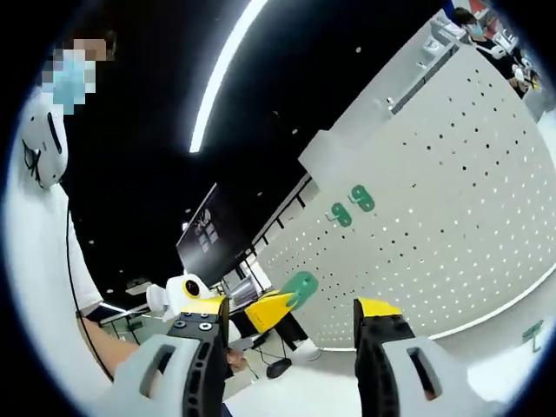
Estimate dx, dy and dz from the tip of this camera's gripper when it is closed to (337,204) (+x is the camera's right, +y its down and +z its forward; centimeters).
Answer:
(7.3, -7.1, 18.0)

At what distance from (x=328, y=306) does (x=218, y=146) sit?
8.449 feet

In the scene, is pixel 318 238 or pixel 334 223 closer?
pixel 334 223

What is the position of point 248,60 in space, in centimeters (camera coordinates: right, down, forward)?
(-46.1, -174.7, 151.3)

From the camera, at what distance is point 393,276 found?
259 mm

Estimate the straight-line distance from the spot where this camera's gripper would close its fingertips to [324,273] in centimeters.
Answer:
26.1

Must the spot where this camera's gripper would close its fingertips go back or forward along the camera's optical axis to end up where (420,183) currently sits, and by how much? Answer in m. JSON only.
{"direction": "forward", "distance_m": 0.075}

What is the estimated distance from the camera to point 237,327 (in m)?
0.139

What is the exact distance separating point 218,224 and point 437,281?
0.799m

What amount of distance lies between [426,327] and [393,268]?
5.93 inches

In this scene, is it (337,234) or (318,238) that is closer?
(337,234)

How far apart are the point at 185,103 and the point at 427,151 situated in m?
2.278

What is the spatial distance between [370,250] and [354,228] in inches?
1.86

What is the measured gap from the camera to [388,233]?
0.254 meters

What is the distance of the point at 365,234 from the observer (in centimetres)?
28.5

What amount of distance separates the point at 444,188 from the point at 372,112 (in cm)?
276.7

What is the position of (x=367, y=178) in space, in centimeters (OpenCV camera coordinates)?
(12.1, -5.4, 25.9)

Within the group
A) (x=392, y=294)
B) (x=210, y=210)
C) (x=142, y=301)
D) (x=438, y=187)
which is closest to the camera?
(x=438, y=187)

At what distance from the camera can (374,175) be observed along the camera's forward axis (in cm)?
24.9

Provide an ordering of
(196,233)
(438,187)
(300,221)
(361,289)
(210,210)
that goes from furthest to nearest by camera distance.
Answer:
(196,233) > (210,210) > (300,221) > (361,289) > (438,187)

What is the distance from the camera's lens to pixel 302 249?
40.0cm

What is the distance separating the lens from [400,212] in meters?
0.234

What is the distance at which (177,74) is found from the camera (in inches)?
48.59

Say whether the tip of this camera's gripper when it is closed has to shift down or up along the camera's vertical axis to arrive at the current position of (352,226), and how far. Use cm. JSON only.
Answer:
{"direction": "up", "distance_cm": 3.4}

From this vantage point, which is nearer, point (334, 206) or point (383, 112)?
point (334, 206)

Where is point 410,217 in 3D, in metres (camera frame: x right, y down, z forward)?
(0.176, 0.006, 0.224)

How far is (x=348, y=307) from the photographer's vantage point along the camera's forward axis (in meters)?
0.345
